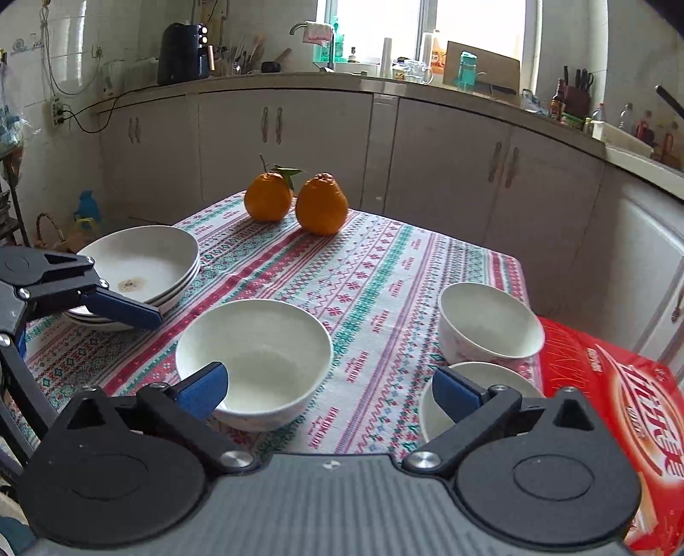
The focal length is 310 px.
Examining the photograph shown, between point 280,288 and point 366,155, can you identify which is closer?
point 280,288

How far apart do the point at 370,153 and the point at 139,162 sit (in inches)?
48.33

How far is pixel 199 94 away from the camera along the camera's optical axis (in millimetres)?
1080

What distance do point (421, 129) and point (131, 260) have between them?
36.91 inches

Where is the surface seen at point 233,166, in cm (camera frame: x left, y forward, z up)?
(41.4, 122.9, 53.7)

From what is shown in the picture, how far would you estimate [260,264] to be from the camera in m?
0.408

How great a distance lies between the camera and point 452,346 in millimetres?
262

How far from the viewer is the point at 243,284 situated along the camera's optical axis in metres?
0.369

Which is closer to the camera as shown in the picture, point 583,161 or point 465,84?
point 583,161

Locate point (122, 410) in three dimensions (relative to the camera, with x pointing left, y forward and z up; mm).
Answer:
(61, 74, -34)

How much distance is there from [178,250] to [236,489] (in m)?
0.380

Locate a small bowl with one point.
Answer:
(436,415)

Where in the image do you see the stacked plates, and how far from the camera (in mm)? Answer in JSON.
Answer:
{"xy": [145, 267], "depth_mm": 371}

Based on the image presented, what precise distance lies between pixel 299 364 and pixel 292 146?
106.1cm

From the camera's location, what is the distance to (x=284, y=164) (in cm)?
115.6

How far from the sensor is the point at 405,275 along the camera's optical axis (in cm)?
41.9

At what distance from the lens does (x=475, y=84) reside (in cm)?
105.4

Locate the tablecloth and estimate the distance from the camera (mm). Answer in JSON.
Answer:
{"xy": [376, 274], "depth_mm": 416}

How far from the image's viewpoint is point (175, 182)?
1371 mm

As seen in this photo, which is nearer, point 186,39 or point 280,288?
point 280,288
